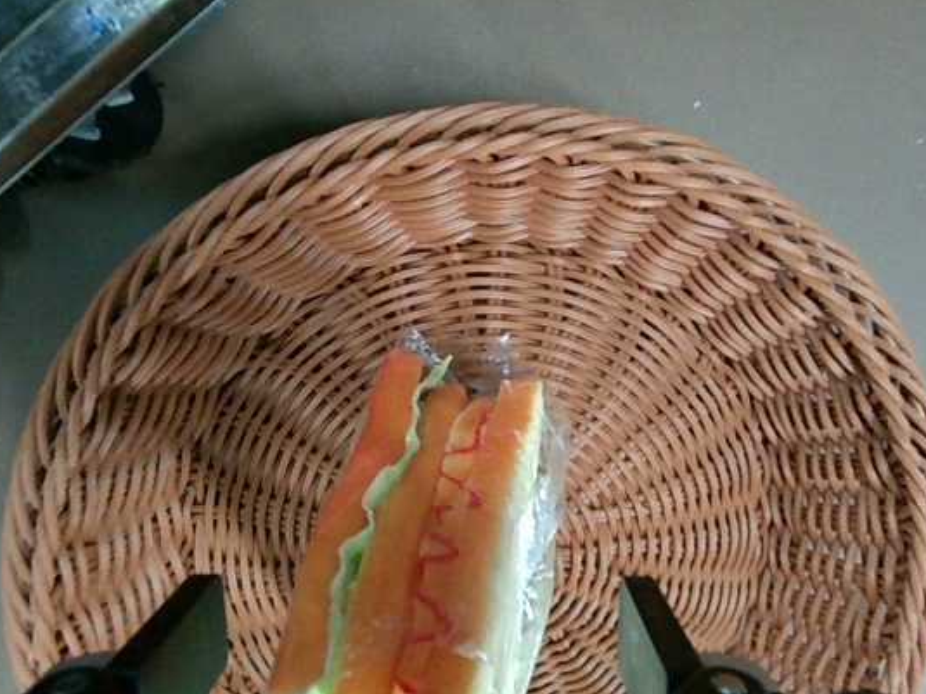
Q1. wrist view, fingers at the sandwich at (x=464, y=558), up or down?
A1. Up.

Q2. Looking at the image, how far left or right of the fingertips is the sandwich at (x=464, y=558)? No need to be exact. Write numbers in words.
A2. Right: one centimetre.

